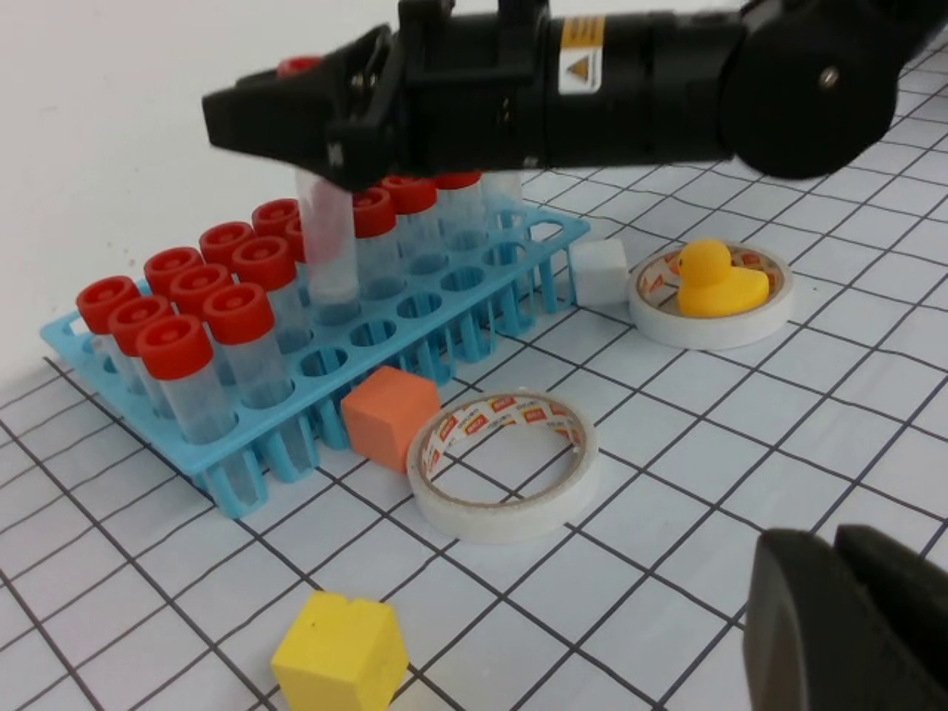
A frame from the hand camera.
What gripper opening do I need for the yellow duck?
(A) 109 millimeters (B) 50 millimeters
(B)
How far is the blue rack at (224, 474) from the red-capped tubes at (179, 348)?
(A) 34 millimeters (B) 155 millimeters (C) 73 millimeters (D) 16 millimeters
(C)
how far is the white block at (600, 273) from the yellow duck at (725, 280) in real life
(A) 46 millimeters (B) 75 millimeters (C) 17 millimeters (D) 28 millimeters
(B)
